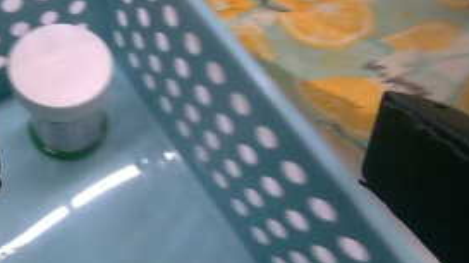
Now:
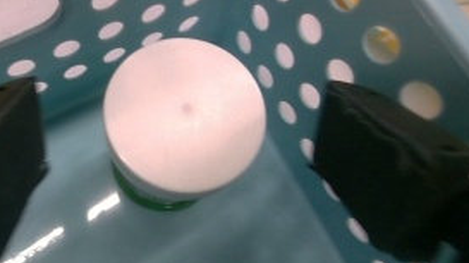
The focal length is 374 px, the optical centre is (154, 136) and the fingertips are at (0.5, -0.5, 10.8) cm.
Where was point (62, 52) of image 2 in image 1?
out of view
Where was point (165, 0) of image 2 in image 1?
[55, 8]
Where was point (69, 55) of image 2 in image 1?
out of view
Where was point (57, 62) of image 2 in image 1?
out of view
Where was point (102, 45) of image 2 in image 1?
[14, 39]
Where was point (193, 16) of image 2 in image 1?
[80, 22]
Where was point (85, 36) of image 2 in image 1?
[0, 32]
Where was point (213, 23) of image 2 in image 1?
[97, 27]
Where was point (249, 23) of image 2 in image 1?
[117, 23]
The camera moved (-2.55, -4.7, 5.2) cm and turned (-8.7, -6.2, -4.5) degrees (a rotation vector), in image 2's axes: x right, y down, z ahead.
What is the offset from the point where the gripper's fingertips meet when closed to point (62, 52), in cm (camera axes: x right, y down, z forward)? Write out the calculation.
Same point in image 1: out of view, so can't triangulate
Depth by eye ~ 11.4 cm
Right of the camera = (x - centre x) * depth / focal length = (62 - 154) * 11.4 / 374 = -2.8 cm
Down from the camera = (y - centre y) * depth / focal length = (52 - 136) * 11.4 / 374 = -2.6 cm
Offset = (right, down, depth) - fingertips = (-2.8, -2.6, 11.4) - (0.5, -0.5, 10.8) = (-3.3, -2.1, 0.6) cm
Between the fingers? no
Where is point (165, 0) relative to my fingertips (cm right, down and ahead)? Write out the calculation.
Same point in image 1: (55, 8)
Lens distortion: small
Corrected for the turn = (55, 8) rotated by (8.7, 6.2, 4.5) degrees = (105, -62)
Shift in y = -62 - 0 = -62 px
Pixels from centre = -62 - 136 = -198 px
Depth = (focal length * move down - pixels from centre * move ahead) / shift = (374 * (-4.7) - (-198) * 5.2) / (-62) = (-1757.8 - (-1029.6)) / (-62) = -728.2 / (-62) = 11.7 cm
Right of the camera = (x - centre x) * depth / focal length = (165 - 154) * 11.7 / 374 = 0.3 cm
Down from the camera = (y - centre y) * depth / focal length = (0 - 136) * 11.7 / 374 = -4.3 cm
Offset = (right, down, depth) - fingertips = (0.3, -4.3, 11.7) - (0.5, -0.5, 10.8) = (-0.2, -3.8, 0.9) cm
Between the fingers? no
